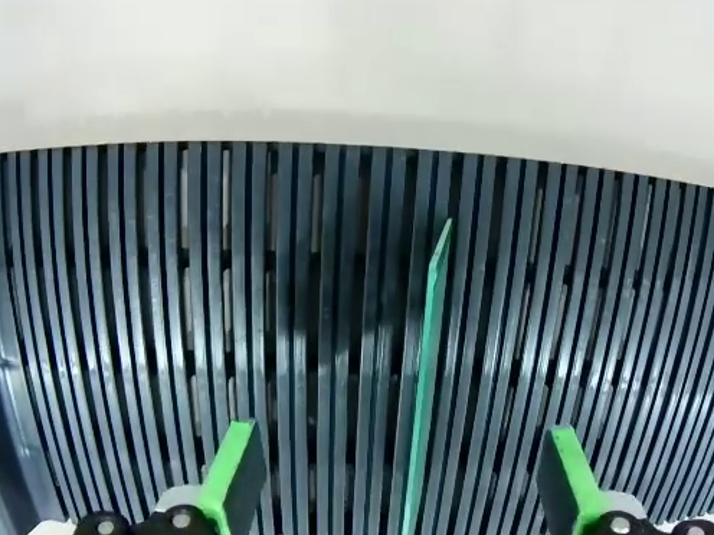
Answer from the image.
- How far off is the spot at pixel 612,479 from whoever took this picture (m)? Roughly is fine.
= 0.21
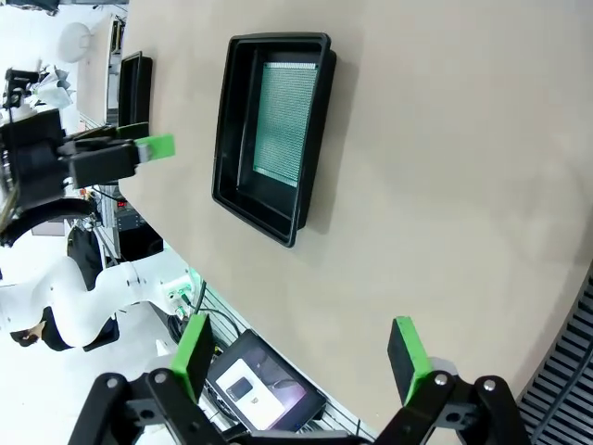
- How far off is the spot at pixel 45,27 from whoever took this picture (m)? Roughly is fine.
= 1.96
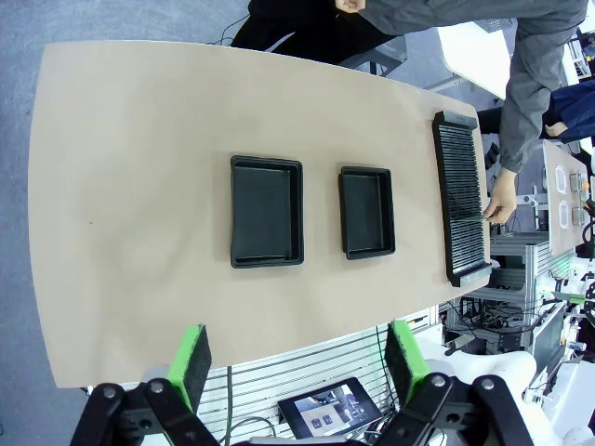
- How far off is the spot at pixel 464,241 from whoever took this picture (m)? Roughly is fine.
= 0.88
